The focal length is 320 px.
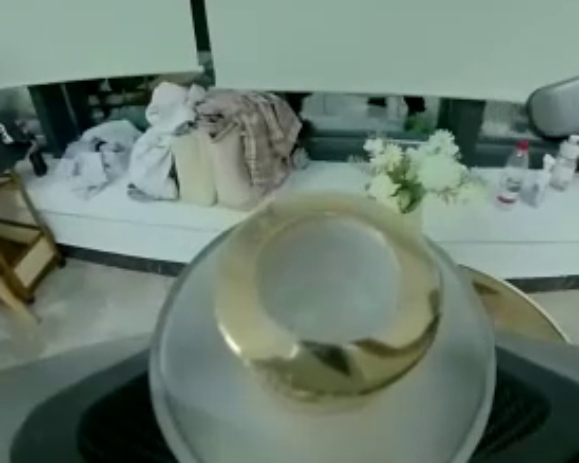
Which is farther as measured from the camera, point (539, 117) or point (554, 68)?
point (554, 68)

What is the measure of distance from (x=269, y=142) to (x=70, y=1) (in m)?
0.847

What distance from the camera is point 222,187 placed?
0.902m

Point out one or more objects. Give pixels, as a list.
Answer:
- small clear glass container [322,347]

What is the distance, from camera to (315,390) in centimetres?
7.2

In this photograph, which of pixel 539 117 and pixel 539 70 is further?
pixel 539 70

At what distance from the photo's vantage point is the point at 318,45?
0.799 m

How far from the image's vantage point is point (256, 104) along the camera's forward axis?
876mm

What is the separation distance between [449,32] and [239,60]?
621 mm

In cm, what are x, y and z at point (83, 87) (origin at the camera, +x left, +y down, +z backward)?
(101.8, -65.2, -132.2)

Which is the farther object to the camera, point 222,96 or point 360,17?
point 222,96

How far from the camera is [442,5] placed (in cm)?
65.3

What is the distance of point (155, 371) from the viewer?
94 millimetres

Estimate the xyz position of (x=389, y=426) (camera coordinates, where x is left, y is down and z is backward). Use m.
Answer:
(-0.025, 0.053, -0.078)

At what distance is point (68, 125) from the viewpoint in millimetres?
1294

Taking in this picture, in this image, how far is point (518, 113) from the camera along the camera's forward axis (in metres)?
1.104

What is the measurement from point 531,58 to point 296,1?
71.2 cm

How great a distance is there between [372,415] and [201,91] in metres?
1.022
